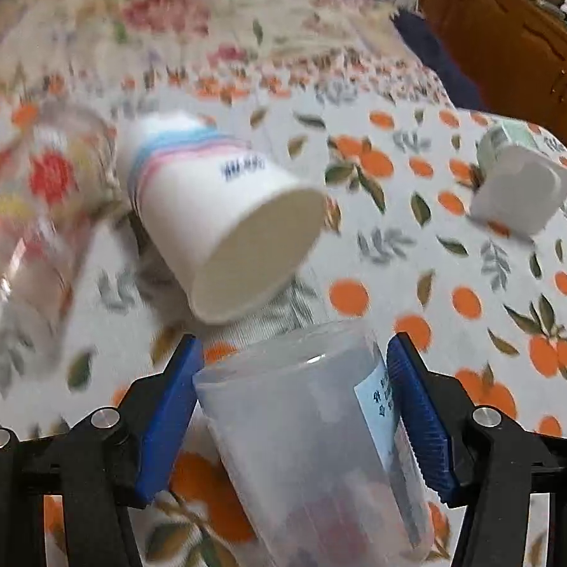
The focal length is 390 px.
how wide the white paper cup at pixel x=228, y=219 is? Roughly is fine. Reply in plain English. I'd put it at 6 centimeters.
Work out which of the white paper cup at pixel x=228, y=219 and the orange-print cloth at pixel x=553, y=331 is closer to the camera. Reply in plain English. the white paper cup
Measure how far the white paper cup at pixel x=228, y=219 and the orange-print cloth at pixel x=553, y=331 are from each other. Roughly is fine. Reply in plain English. Just about 21 centimeters.
